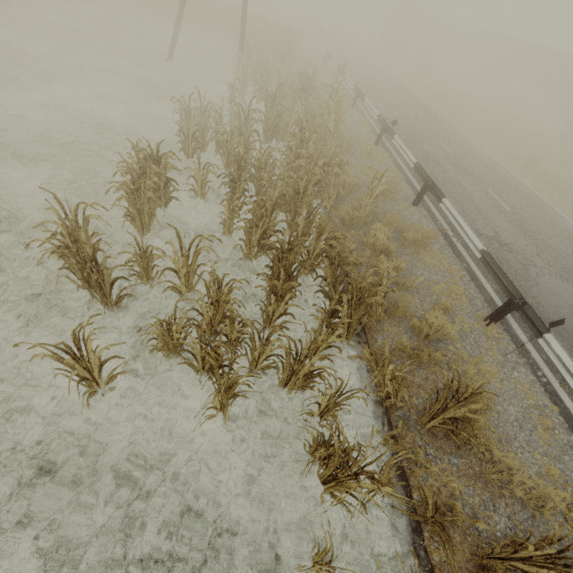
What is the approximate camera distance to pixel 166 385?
4.75 metres

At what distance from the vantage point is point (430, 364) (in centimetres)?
561

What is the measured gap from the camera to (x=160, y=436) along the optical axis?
4.27 m

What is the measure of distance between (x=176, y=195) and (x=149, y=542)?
7.49 metres

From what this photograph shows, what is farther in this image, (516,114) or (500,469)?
(516,114)

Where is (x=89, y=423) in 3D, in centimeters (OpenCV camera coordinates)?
(-287, 199, 418)

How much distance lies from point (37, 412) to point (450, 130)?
22.5m

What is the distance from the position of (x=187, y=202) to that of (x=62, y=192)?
2.98 meters

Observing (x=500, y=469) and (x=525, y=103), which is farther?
(x=525, y=103)

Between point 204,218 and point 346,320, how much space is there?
16.3 ft

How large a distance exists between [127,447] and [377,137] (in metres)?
14.4

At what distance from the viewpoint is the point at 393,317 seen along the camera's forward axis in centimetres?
627

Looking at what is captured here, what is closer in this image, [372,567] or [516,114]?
[372,567]

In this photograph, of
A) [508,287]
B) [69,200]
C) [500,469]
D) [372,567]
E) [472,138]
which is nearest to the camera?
[372,567]

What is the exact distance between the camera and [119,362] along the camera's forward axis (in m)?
4.83

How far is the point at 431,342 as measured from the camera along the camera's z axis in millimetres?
6012

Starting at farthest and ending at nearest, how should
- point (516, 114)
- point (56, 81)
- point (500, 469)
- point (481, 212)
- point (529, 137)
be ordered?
point (516, 114) > point (529, 137) > point (56, 81) > point (481, 212) > point (500, 469)

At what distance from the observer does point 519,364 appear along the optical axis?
20.1 feet

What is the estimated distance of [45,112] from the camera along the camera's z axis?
952cm

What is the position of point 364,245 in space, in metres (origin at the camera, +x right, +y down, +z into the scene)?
(2.12, -1.10, 7.76)

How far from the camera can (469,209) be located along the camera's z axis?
10344 millimetres
